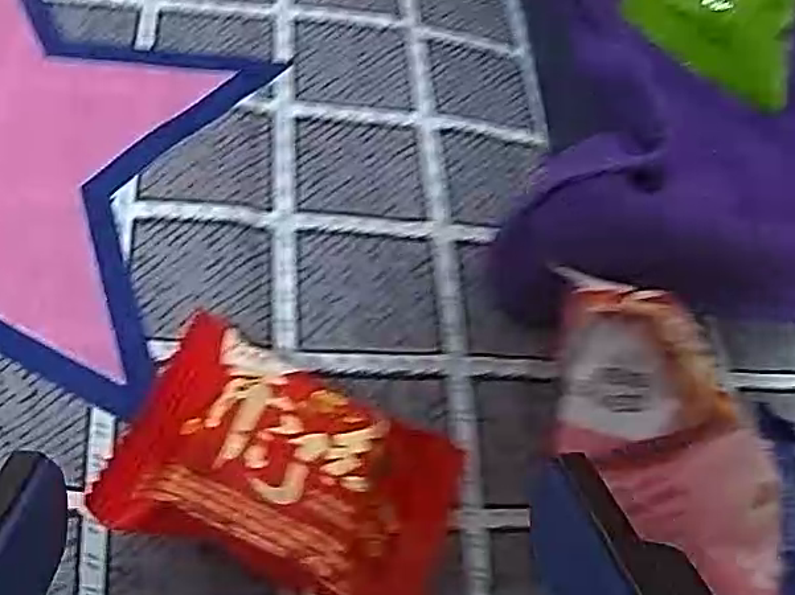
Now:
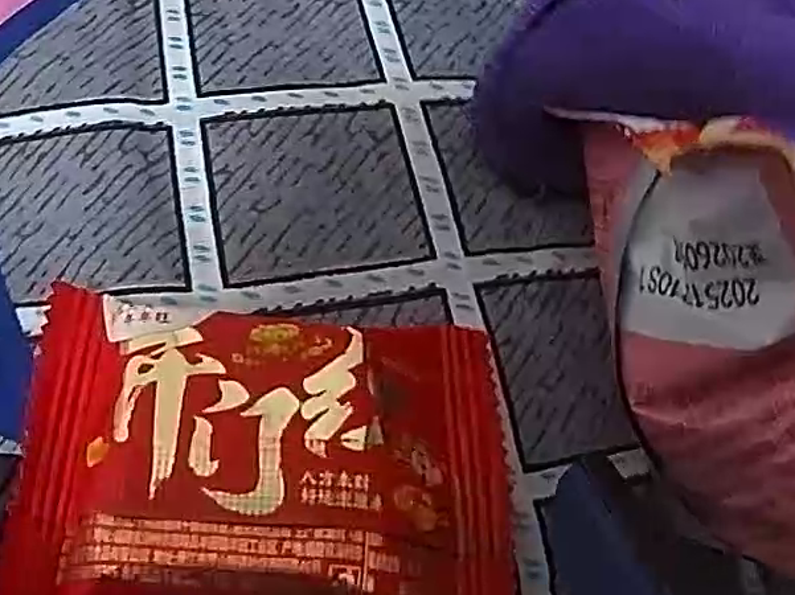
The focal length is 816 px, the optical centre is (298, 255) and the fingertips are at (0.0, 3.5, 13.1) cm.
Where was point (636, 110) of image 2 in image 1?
[599, 272]
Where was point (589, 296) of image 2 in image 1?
[547, 395]
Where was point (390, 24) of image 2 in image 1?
[441, 177]
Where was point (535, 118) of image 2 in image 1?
[531, 266]
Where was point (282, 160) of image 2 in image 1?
[348, 268]
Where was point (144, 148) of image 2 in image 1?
[252, 243]
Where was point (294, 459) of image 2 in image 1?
[311, 479]
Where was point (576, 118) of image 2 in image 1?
[557, 272]
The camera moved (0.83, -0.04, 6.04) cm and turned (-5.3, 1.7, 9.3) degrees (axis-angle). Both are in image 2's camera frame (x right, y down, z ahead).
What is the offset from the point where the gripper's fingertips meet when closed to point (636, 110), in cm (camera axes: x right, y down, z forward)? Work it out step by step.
Match in image 1: (599, 272)
Lens distortion: significant, but it mostly cancels in the depth
Corrected for the turn = (599, 272) rotated by (5.3, -1.7, -9.3) degrees = (566, 150)
Parallax in x = 566 − 636 = -70 px
Pixels from centre = 566 − 298 = 268 px
Depth = (focal length × move right − pixels from centre × move ahead) ÷ parallax = (816 × 0.83 − 268 × 6.04) ÷ (-70) = (677.28 − 1618.72) ÷ (-70) = -941.44 ÷ (-70) = 13.4 cm
Right of the camera ≈ 6.0 cm
Down from the camera ≈ -2.6 cm
From the fingertips = (right, down, depth) − fingertips = (6.0, -2.6, 13.4) − (0.0, 3.5, 13.1) = (6.0, -6.1, 0.3) cm
Is that point where the fingertips would close? no
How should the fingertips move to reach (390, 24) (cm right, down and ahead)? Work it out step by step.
Match in image 1: (441, 177)
Lens distortion: too large to triangulate
Depth ≈ 16.5 cm
Right of the camera = (x − centre x) × depth ÷ focal length = (390 − 298) × 16.5 ÷ 816 = 1.9 cm
Down from the camera = (y − centre y) × depth ÷ focal length = (24 − 255) × 16.5 ÷ 816 = -4.7 cm
From the fingertips = (right, down, depth) − fingertips = (1.9, -4.7, 16.5) − (0.0, 3.5, 13.1) = (1.9, -8.2, 3.4) cm
Is that point where the fingertips would close? no
